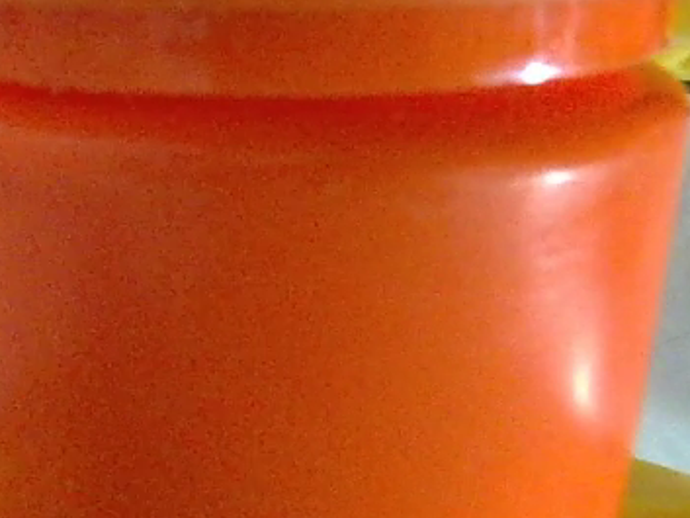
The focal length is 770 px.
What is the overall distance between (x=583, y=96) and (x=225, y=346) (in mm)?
28

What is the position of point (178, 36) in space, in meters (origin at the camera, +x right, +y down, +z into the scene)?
(-0.010, -0.013, 0.044)

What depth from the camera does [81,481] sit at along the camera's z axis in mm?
52

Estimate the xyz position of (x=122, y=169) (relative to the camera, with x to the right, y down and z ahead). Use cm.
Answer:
(-1.3, -0.5, 4.4)

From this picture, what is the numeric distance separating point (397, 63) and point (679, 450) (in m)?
0.283

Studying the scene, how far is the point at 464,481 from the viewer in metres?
0.054

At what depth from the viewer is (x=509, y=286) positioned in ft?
0.162

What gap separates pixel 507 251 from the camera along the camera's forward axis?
48 mm

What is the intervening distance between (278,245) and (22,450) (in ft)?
0.080

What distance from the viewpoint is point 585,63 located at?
0.051 meters

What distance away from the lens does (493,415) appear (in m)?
0.053

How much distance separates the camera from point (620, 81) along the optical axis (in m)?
0.054

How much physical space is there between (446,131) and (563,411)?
0.073ft

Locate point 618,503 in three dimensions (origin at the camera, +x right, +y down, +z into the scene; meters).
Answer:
(0.022, 0.019, 0.066)

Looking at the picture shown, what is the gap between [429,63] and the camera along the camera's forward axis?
0.046m

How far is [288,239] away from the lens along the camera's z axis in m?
0.046

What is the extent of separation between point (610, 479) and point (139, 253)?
41mm
